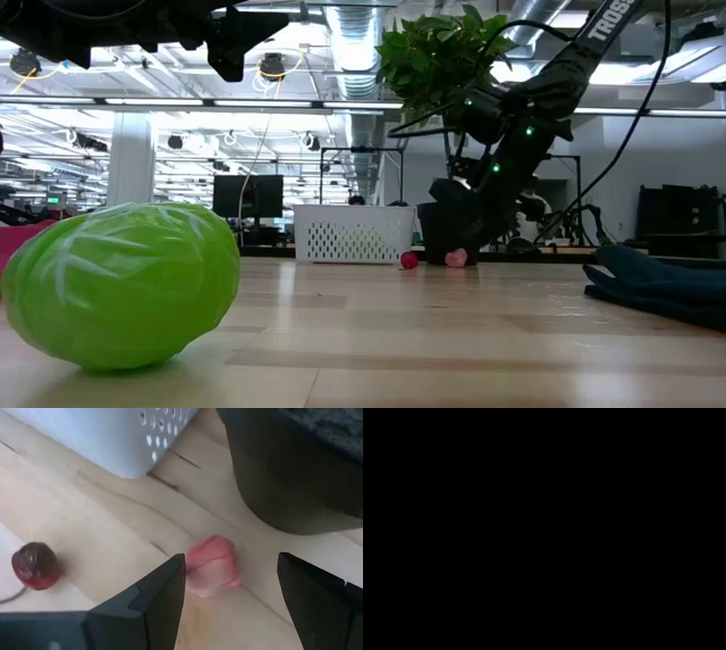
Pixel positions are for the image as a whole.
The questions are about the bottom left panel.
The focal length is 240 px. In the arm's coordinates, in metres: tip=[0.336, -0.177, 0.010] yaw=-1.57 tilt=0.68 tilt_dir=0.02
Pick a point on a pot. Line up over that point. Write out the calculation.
Pot: at (324, 470)
Going straight down, the gripper lands at: (232, 563)
Error right in the image ≈ 0.017 m
Error up in the image ≈ 0.012 m
Image right, in the arm's axes = (cos(yaw), sin(yaw)) = (cos(-1.57), sin(-1.57)) = (0.001, -1.000)
Image up, in the arm's axes = (-sin(yaw), cos(yaw)) = (1.000, 0.001)
Move = error right × image right + error up × image up = 0.017 × (0.001, -1.000) + 0.012 × (1.000, 0.001) = (0.012, -0.017) m
Goal = tip + move = (0.336, -0.177) + (0.012, -0.017) = (0.348, -0.194) m
Distance to move = √(0.012² + (-0.017)²) = 0.021 m
Lined up to begin with (within 0.02 m)? 0.021 ≥ 0.02, so no
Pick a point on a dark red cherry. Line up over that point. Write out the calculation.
Dark red cherry: at (35, 565)
Going straight down, the gripper lands at: (232, 563)
Error right in the image ≈ -0.097 m
Error up in the image ≈ -0.002 m
Image right, in the arm's axes = (cos(yaw), sin(yaw)) = (cos(-1.57), sin(-1.57)) = (0.001, -1.000)
Image up, in the arm's axes = (-sin(yaw), cos(yaw)) = (1.000, 0.001)
Move = error right × image right + error up × image up = -0.097 × (0.001, -1.000) + (-0.002) × (1.000, 0.001) = (-0.002, 0.097) m
Goal = tip + move = (0.336, -0.177) + (-0.002, 0.097) = (0.334, -0.080) m
Distance to move = √((-0.002)² + 0.097²) = 0.097 m
Lined up to begin with (within 0.02 m)? 0.097 ≥ 0.02, so no
